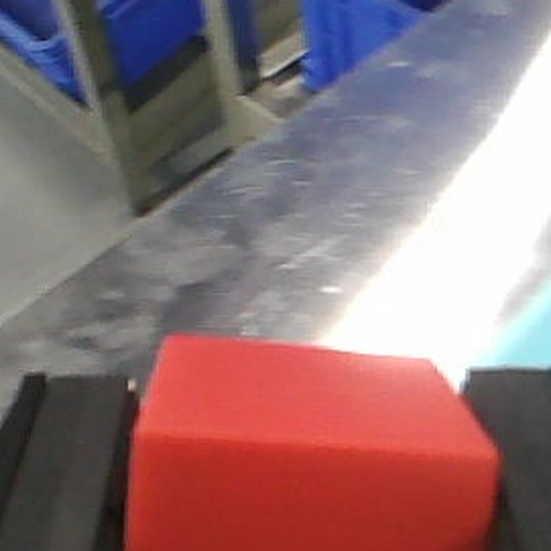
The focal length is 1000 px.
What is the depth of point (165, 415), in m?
0.093
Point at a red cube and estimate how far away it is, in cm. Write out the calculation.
Location: (310, 488)
Edge pixels: (128, 509), (491, 528)
Span in pixels = √((491 - 128)² + (528 - 509)²) = 363 px
Physical span ≈ 3.4 cm
Distance = focal length · physical span / span in pixels = 1000 · 3.4 / 363 = 9.4 cm
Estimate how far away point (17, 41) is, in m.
1.492
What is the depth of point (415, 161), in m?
0.426
